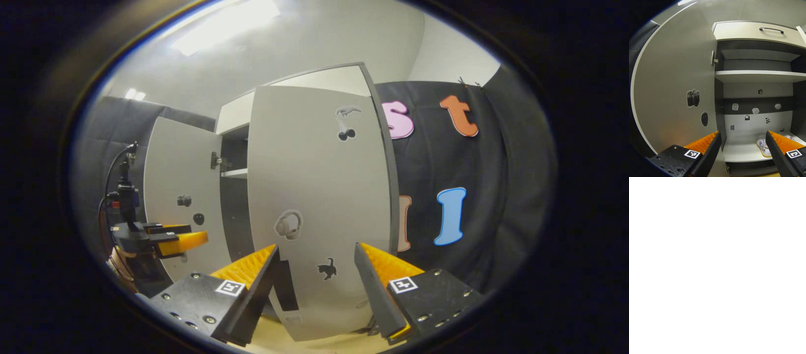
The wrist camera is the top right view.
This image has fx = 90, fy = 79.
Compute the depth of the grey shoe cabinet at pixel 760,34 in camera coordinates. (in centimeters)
Close to 27.1 cm.

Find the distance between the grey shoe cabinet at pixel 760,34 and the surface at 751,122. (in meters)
~0.581 m

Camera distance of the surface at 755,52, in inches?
16.1 in.

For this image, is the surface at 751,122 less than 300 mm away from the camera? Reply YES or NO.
NO

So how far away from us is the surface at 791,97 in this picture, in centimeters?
Somewhere near 46.0 cm.

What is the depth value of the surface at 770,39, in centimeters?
The surface at 770,39 sits about 26.0 cm away.

